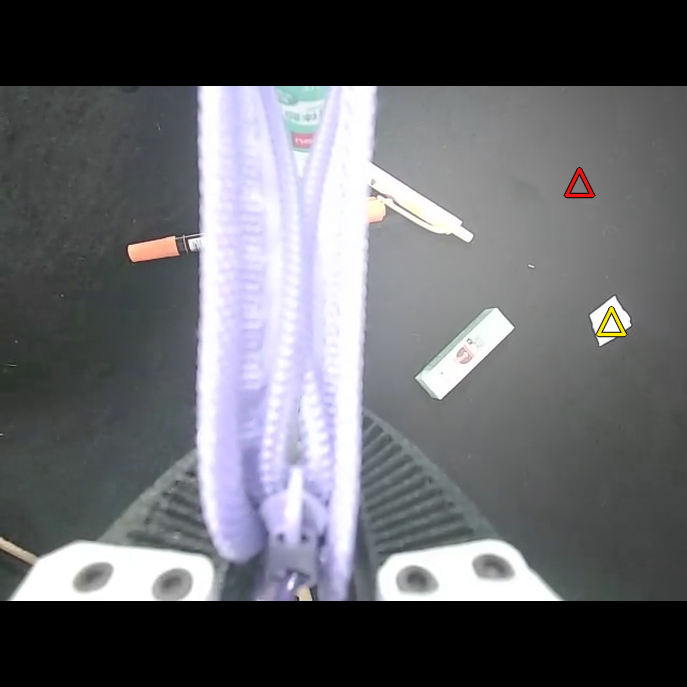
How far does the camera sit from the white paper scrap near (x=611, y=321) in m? 0.297
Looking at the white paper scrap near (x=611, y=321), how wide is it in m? 0.024
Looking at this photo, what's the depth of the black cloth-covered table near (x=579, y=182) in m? 0.296
